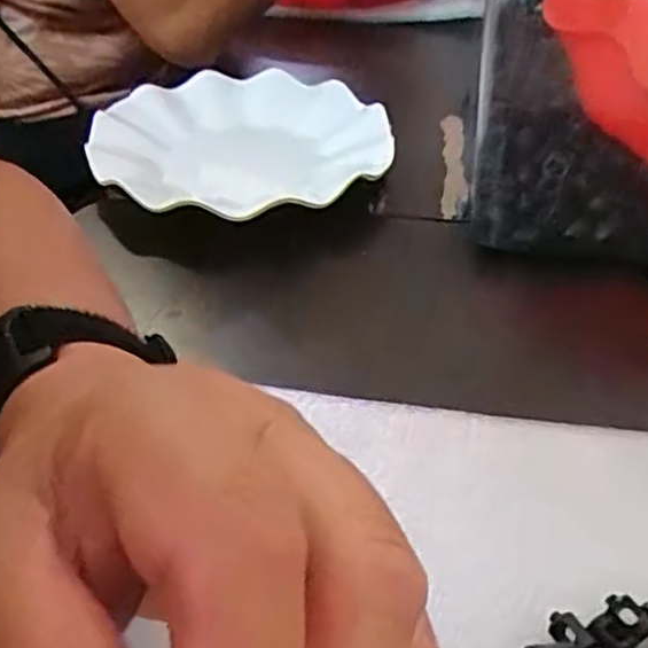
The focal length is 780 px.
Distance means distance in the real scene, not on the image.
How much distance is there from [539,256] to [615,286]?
4.1 centimetres

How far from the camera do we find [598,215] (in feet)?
1.37

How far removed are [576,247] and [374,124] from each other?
155 mm

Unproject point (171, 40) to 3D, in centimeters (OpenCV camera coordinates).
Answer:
(-11.7, -21.5, 59.5)

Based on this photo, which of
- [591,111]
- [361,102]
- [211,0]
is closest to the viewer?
[591,111]

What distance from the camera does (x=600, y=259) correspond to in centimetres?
41.1

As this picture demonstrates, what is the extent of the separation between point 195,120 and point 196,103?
0.02m

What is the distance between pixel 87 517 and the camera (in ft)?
0.42

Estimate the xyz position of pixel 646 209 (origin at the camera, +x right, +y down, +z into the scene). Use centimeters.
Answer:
(16.9, -6.0, 42.1)

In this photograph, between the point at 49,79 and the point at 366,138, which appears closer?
the point at 366,138

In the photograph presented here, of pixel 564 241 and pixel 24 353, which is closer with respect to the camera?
pixel 24 353

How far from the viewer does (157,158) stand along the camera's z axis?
1.584 ft

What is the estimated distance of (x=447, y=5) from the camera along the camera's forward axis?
2.254ft

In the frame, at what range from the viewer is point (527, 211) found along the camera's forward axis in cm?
41.8

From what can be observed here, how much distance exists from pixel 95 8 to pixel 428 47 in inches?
11.34

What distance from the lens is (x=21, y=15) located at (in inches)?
27.09

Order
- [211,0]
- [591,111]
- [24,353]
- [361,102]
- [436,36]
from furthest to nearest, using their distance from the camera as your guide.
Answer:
[436,36] → [211,0] → [361,102] → [591,111] → [24,353]

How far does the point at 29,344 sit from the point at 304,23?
57.2 centimetres

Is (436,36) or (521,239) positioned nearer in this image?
(521,239)

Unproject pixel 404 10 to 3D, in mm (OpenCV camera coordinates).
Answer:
(68, -270, 686)

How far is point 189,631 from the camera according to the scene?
0.10 m

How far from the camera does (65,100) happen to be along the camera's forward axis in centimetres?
72.5

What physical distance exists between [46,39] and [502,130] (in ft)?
1.51
